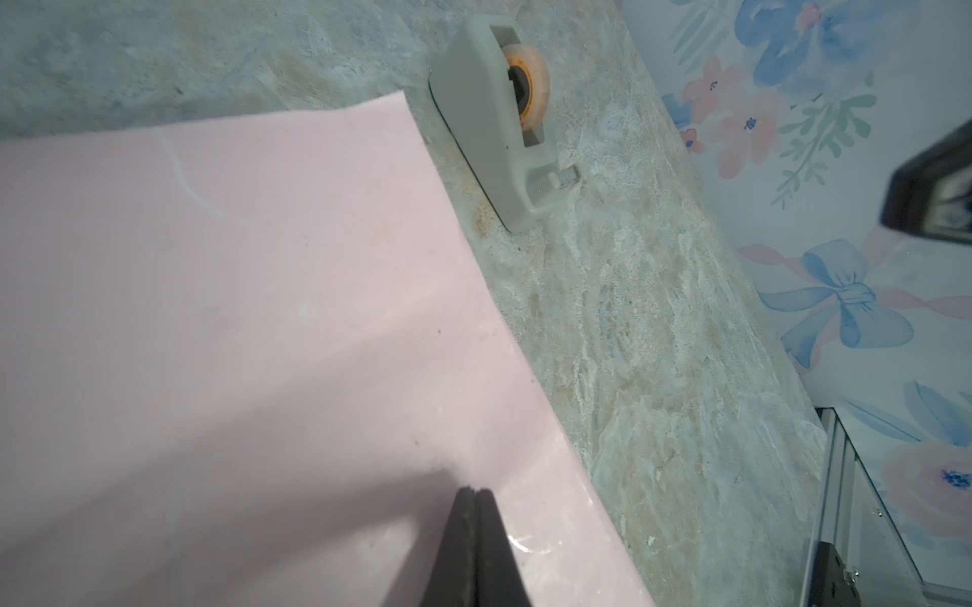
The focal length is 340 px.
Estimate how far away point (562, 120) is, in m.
0.32
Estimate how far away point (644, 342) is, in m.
0.30
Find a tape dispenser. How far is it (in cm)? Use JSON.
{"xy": [505, 132], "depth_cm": 21.0}
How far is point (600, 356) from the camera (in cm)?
26.2
